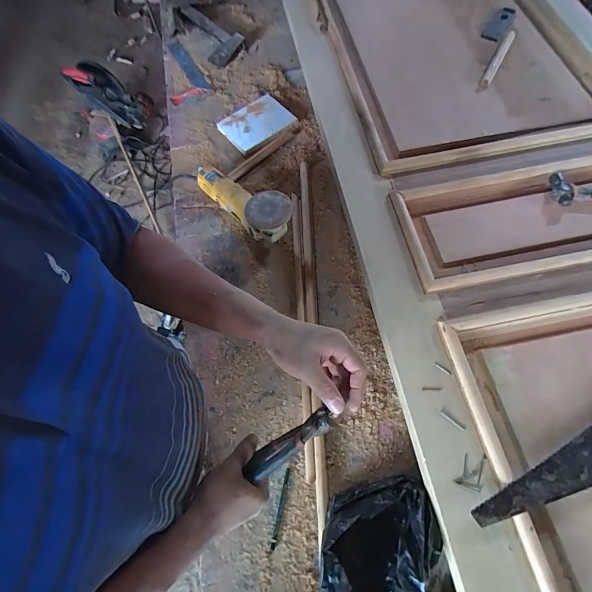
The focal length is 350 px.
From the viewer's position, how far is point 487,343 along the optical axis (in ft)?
1.92

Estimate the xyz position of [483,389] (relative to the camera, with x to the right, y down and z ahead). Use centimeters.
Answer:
(29.5, 14.8, 55.0)

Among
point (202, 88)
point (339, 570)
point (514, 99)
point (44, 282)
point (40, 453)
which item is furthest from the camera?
point (202, 88)

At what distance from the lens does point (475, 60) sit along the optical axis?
2.936ft

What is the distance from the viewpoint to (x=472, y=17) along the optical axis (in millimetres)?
1046

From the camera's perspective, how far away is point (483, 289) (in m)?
0.61

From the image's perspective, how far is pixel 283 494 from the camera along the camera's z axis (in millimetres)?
575

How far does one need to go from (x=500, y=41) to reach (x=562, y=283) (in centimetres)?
71.1

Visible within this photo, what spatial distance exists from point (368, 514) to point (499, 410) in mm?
252

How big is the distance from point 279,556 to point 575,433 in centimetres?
47.2

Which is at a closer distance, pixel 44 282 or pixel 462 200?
pixel 44 282

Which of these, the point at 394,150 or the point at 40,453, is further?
the point at 394,150

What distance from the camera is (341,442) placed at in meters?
0.60

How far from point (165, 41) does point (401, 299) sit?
1240 millimetres

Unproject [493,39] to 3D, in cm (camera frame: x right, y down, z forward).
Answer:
(53.2, -69.0, 93.7)

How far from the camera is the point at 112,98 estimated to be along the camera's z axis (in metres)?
2.04

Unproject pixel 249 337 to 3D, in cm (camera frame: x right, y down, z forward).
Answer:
(-6.0, 5.3, 44.8)

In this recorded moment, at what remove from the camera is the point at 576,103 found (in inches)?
31.95

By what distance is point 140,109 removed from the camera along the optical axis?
6.934 ft

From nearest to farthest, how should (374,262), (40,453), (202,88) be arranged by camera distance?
(40,453), (374,262), (202,88)

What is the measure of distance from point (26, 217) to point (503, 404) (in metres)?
0.62

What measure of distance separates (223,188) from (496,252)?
586 mm

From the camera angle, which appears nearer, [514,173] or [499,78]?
[514,173]
